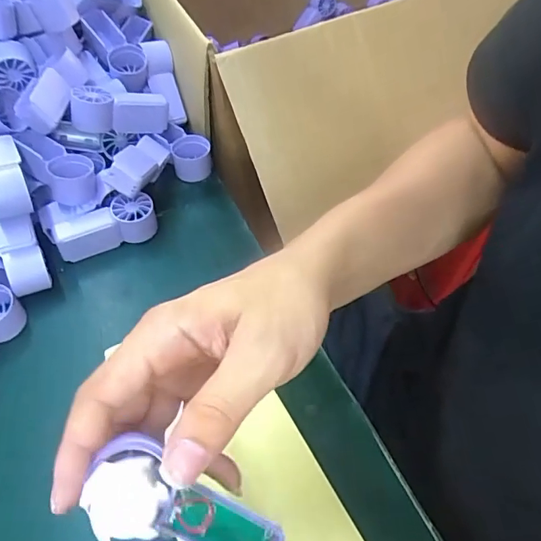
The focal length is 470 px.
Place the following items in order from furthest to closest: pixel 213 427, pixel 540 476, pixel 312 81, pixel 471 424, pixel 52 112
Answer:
pixel 312 81, pixel 52 112, pixel 471 424, pixel 540 476, pixel 213 427

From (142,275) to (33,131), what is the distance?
0.167m

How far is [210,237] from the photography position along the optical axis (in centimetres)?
45.9

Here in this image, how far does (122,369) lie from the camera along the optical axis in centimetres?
19.9

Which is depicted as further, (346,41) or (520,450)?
(346,41)

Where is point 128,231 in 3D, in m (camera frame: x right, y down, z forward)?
(-0.133, -0.036, 0.431)

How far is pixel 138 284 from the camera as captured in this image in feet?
1.411

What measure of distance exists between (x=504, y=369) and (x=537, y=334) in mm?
35

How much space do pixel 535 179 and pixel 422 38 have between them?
252 mm

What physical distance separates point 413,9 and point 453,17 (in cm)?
4.6

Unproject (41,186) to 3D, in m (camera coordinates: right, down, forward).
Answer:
(-0.214, -0.079, 0.429)

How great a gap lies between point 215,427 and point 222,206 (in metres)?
0.311

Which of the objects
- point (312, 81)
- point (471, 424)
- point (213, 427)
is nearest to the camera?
point (213, 427)

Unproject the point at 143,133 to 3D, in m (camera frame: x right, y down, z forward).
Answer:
(-0.129, -0.139, 0.471)

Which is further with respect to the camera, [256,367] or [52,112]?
[52,112]

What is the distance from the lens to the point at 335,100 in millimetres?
481

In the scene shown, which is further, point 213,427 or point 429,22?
point 429,22

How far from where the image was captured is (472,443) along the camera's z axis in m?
0.339

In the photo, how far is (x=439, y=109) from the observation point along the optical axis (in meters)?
0.516

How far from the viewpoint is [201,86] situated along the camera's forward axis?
1.506 ft

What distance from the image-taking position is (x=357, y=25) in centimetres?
44.2

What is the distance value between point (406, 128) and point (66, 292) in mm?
387

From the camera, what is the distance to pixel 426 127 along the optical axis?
20.58 inches
